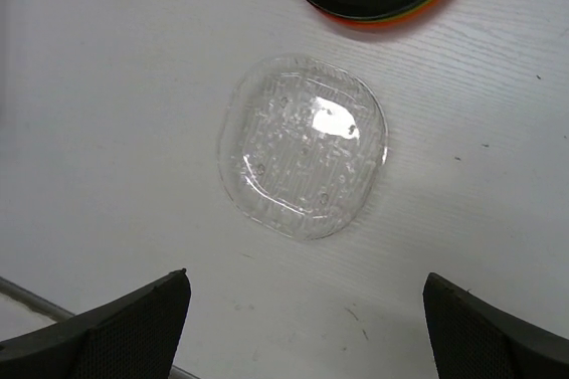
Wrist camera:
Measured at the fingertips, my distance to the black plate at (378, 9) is 226 millimeters.
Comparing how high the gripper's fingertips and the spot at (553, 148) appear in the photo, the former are lower.
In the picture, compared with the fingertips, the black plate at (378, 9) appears higher.
